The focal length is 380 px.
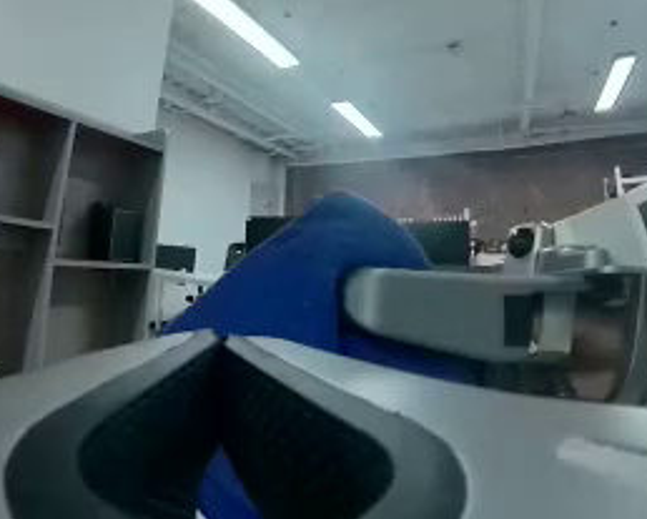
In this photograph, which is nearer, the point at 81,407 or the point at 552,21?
the point at 81,407

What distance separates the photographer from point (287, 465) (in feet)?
0.318

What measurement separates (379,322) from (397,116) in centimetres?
446.9

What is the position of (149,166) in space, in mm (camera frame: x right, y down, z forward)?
(-395, -203, 782)

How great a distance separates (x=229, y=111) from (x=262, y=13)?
5.027 feet

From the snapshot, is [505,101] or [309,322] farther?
[505,101]

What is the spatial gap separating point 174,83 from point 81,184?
3.002 meters

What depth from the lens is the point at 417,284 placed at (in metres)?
0.162

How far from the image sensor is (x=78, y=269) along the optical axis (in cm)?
71.0

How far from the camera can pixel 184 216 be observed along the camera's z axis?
12.034 ft

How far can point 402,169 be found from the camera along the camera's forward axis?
493.7 cm

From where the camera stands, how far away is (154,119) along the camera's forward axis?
2.815ft

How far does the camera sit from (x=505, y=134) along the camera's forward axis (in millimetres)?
4608

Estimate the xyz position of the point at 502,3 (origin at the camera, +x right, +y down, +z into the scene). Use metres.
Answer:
(1.410, -1.720, 2.329)

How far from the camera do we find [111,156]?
738 millimetres

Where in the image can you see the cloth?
(299, 282)

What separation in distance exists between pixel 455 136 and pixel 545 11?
7.741ft
